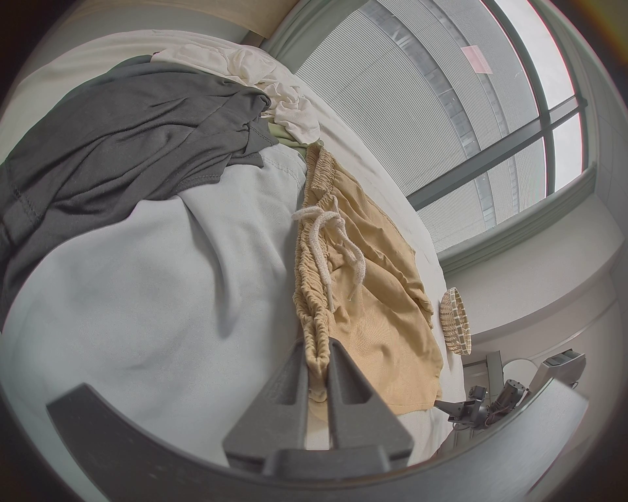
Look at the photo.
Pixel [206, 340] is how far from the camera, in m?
0.081 m
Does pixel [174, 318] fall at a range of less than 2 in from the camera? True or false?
False
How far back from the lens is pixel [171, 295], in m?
0.068 m
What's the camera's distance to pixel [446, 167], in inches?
41.7 in
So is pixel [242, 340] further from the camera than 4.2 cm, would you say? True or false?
True
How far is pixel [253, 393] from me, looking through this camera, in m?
0.084 m
